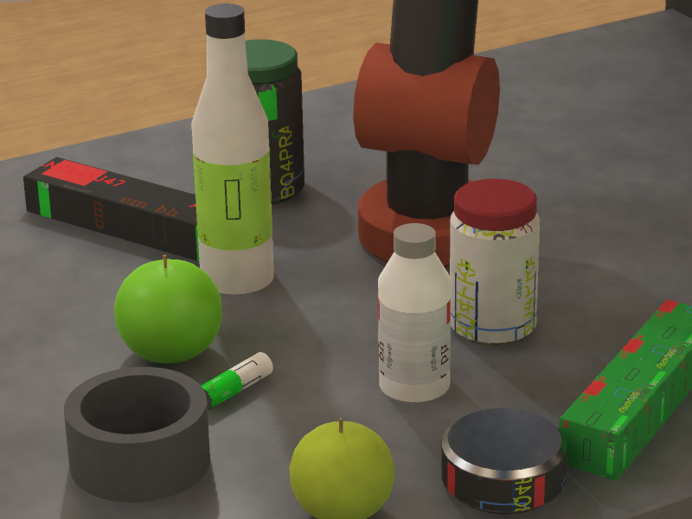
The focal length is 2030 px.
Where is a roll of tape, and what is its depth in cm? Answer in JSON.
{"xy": [137, 455], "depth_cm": 135.7}
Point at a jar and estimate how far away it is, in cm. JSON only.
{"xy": [494, 261], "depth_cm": 150.8}
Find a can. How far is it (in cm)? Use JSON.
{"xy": [503, 460], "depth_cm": 134.9}
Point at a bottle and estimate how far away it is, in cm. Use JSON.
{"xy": [414, 318], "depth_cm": 144.7}
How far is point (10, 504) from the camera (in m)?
1.375
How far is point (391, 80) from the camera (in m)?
1.615
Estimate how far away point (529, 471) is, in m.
1.340
